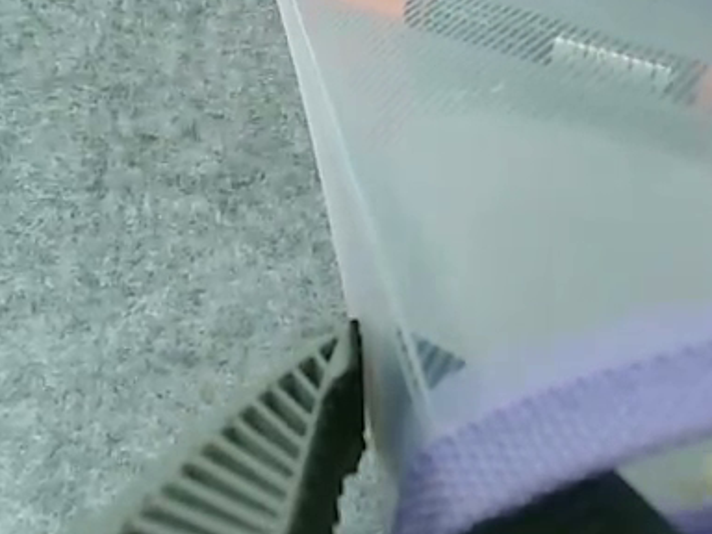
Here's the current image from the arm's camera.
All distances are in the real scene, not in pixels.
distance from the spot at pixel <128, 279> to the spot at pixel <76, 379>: 1.4in
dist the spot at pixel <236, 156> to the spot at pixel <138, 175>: 1.2in
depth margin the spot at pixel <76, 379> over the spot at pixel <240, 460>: 6.7in
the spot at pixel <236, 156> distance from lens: 10.4in
